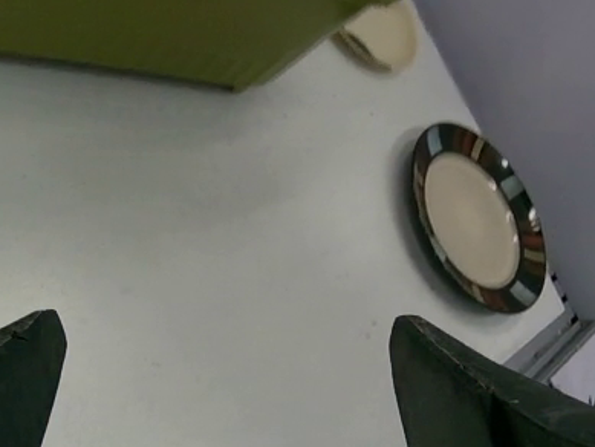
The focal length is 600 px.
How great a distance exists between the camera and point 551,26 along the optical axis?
76.4 cm

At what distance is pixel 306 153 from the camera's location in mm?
566

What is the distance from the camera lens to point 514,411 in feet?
0.279

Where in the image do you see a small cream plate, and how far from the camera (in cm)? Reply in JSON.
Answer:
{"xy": [380, 35], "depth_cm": 71.3}

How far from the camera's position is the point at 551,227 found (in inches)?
32.24

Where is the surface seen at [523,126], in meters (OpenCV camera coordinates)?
(0.292, -0.125, 0.812)

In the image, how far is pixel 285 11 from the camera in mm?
412

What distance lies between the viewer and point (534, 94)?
79.3 centimetres

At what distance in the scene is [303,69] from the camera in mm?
610

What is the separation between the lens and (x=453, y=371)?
0.105m

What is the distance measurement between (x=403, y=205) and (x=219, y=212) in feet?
0.752

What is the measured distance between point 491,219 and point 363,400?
12.10 inches

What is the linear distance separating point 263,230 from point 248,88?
128 millimetres

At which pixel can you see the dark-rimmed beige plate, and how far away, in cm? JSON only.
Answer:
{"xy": [476, 216], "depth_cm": 69.5}

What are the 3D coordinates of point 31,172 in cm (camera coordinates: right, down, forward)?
(-17.7, -3.4, 38.7)

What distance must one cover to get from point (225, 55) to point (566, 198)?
1.747 feet

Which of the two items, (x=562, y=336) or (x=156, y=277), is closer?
(x=156, y=277)

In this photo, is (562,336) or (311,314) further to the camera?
(562,336)
